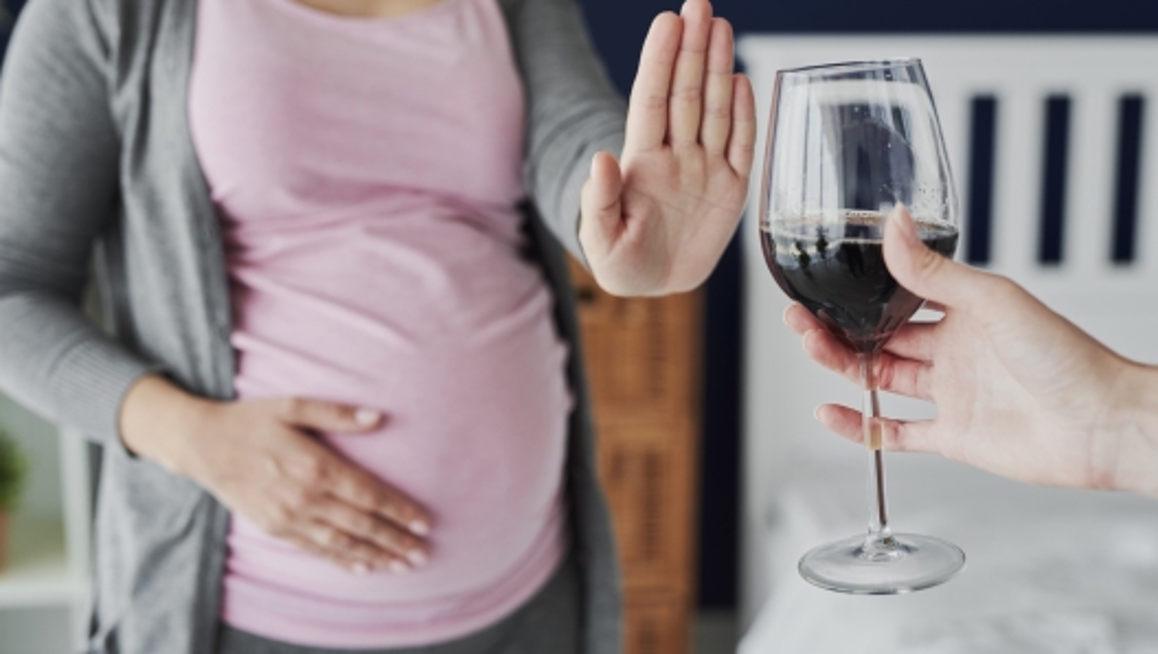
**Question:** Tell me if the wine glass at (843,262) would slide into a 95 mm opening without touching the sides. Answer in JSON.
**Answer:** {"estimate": true}

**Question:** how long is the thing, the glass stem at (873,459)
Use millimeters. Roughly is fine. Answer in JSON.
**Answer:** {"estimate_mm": 84}

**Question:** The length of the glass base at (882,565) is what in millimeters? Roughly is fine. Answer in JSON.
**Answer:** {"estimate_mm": 69}

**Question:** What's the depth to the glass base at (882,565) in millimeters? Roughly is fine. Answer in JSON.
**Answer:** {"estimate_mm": 809}

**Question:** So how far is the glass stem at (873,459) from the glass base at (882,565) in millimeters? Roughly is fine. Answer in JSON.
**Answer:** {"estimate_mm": 44}

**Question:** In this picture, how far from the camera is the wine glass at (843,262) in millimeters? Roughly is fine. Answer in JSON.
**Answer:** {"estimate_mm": 794}

